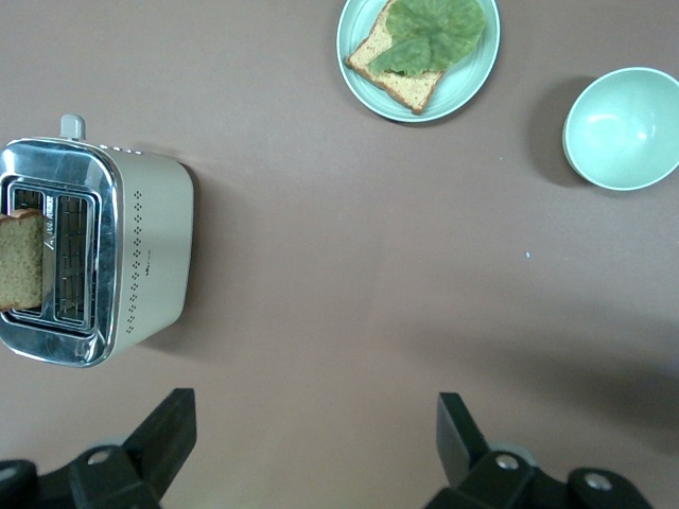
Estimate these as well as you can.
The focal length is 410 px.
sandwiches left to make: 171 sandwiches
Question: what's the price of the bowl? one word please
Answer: unknown

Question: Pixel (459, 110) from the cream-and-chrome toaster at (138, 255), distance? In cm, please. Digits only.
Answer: 43.7

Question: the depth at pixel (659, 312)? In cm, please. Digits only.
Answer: 53.5

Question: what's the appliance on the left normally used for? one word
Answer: toasting

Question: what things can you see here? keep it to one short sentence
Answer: there's a toaster with bread in it, a plate with bread and a green leaf, an empty bowl, and two black gripper fingers.

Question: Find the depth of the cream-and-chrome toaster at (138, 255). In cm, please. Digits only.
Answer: 47.5

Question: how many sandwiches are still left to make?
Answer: 171 sandwiches

